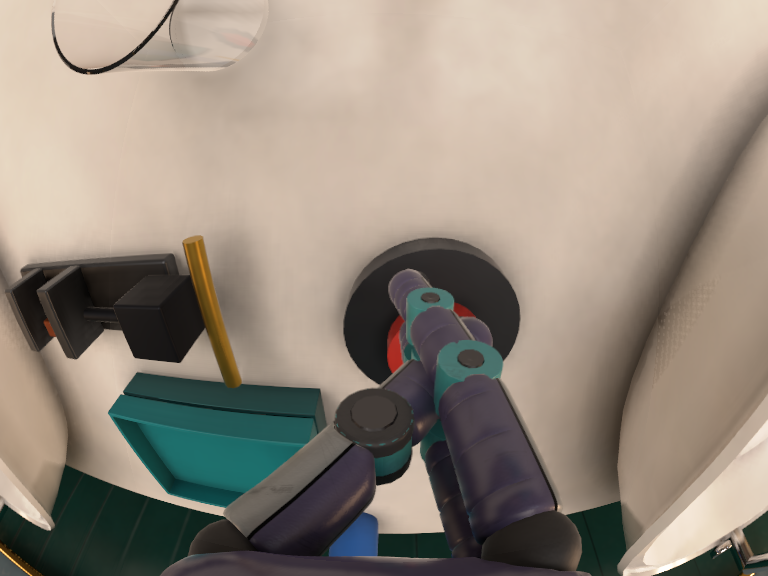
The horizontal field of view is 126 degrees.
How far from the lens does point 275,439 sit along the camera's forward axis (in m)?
0.212

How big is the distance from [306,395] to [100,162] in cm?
22.9

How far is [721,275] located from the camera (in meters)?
0.145

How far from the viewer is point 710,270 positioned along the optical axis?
15.7 centimetres

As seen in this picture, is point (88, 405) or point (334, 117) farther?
point (88, 405)

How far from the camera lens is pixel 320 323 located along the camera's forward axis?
23.0 cm

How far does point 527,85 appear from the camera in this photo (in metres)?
0.156

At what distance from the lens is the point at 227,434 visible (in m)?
0.212

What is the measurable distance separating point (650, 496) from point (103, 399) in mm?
515

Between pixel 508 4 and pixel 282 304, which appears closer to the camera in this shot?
pixel 508 4

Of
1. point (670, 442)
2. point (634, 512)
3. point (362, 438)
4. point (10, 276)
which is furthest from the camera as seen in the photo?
point (10, 276)

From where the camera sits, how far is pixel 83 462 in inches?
15.10

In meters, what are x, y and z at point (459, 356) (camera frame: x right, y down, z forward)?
(0.016, 0.015, 0.074)

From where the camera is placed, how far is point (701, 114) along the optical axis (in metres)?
0.148

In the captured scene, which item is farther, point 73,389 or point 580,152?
point 73,389

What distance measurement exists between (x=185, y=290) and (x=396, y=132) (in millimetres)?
153

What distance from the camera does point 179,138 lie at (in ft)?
0.559

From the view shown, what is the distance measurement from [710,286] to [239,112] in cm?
30.4

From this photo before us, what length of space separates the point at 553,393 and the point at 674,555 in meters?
0.383

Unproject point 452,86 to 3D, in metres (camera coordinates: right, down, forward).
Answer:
(0.036, -0.105, 0.159)

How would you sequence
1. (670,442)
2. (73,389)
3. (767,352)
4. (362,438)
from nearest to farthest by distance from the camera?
(362,438) → (767,352) → (670,442) → (73,389)

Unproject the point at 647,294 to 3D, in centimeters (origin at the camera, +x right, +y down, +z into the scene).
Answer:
(20.2, 0.5, 21.5)

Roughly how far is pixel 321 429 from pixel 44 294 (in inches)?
9.18
